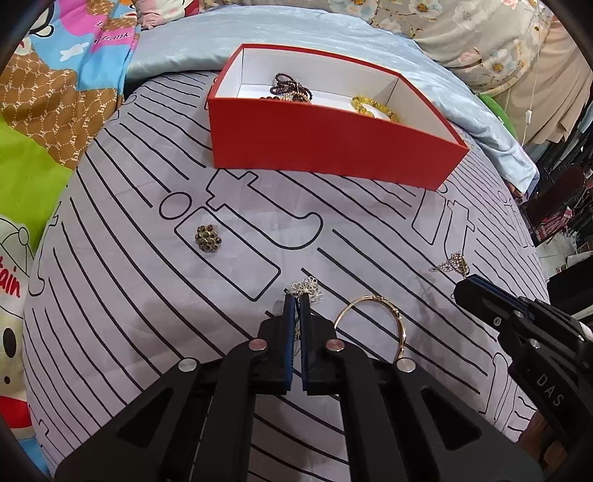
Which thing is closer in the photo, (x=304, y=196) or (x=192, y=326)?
(x=192, y=326)

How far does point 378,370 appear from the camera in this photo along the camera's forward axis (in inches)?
2.72

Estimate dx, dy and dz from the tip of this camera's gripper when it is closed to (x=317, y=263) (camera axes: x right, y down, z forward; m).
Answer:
(0.014, -0.020, 0.021)

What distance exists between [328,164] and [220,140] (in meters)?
0.09

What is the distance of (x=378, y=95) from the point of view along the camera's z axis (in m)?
0.28

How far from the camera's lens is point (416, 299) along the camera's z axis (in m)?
0.15

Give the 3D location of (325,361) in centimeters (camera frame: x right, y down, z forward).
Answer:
(1.0, 4.3, 7.3)

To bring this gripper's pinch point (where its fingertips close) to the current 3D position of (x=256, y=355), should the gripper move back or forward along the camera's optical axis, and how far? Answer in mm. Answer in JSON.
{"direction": "back", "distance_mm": 59}

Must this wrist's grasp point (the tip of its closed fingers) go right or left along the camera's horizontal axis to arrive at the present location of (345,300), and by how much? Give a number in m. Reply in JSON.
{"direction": "right", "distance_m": 0.032}

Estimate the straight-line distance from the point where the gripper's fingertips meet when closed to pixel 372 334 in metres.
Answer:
0.06

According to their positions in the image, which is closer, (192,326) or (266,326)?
(266,326)

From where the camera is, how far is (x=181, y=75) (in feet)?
0.83

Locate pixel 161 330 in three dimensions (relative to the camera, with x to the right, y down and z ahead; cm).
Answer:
(-8.1, 5.4, 11.2)

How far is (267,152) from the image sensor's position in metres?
0.17

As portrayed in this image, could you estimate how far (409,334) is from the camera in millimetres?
139

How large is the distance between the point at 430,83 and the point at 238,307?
0.59m

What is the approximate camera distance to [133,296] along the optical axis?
11.6cm

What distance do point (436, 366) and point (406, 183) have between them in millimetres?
169

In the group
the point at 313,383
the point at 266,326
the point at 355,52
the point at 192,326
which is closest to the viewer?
the point at 313,383

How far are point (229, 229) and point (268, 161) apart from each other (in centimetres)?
6.5

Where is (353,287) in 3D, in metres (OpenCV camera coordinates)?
(0.038, 0.031, 0.149)

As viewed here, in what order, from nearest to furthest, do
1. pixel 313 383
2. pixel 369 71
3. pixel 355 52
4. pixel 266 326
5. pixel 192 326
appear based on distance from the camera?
1. pixel 313 383
2. pixel 266 326
3. pixel 192 326
4. pixel 369 71
5. pixel 355 52

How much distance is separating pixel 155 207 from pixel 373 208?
0.573 ft

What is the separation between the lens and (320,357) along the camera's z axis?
2.94 inches

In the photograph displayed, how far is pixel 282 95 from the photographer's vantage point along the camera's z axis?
251mm

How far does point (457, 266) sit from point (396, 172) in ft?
0.33

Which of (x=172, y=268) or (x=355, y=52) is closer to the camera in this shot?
(x=172, y=268)
